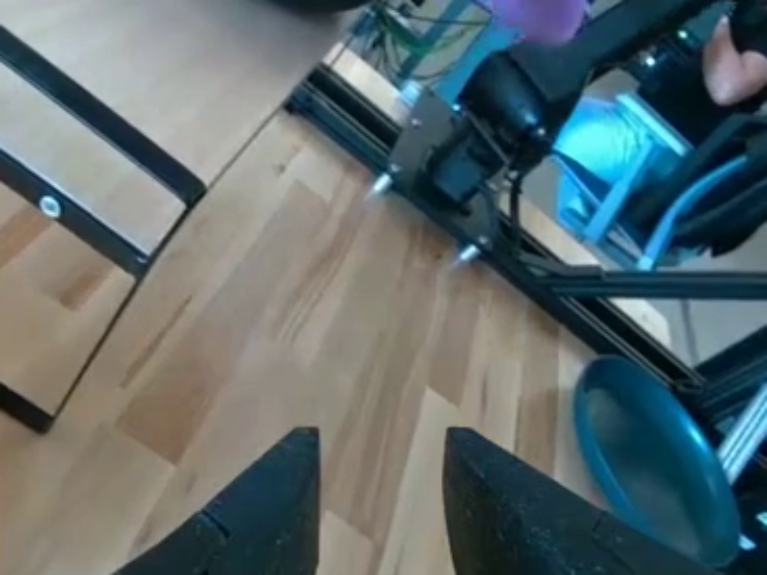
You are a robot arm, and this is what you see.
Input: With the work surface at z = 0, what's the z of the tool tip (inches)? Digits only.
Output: 9.2
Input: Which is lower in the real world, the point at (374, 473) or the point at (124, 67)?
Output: point at (374, 473)
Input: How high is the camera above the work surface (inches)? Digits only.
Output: 12.1
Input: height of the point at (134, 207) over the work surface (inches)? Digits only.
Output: 5.9
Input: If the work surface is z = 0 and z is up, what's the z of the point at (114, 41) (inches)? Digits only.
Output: 5.9
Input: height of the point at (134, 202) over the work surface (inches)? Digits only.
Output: 5.9
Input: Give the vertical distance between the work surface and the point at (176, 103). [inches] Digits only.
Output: 5.9
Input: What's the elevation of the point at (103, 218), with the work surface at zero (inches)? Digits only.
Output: 5.8
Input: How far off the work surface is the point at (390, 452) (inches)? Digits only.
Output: 0.0
